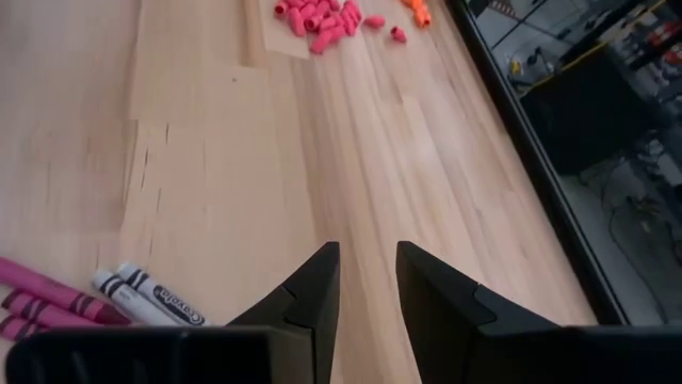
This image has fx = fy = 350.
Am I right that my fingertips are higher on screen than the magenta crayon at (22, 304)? Yes
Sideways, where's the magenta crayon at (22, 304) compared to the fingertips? Left by 14.2 centimetres
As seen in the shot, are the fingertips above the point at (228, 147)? No
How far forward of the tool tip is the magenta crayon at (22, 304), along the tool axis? 2.1 centimetres
